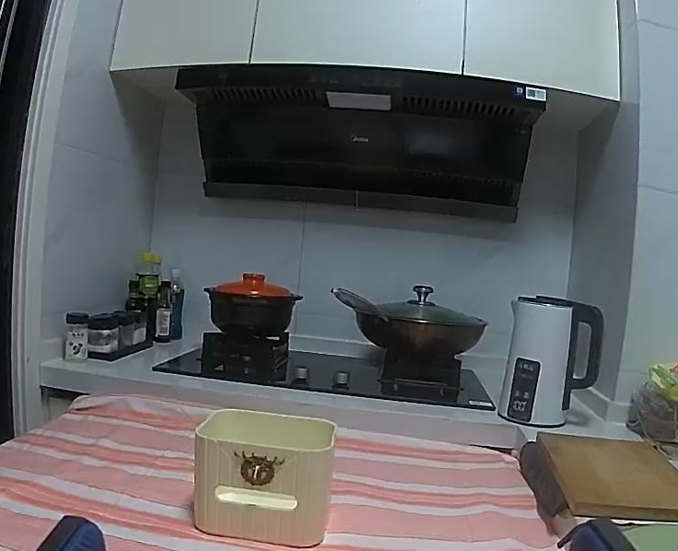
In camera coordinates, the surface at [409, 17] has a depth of 124 cm.
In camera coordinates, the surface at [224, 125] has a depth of 152 cm.
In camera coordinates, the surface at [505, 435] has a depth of 104 cm.
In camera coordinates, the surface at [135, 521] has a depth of 61 cm.
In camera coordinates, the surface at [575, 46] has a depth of 119 cm.
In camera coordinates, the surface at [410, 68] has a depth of 125 cm.
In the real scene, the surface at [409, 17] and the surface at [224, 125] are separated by 59 cm, point to point.
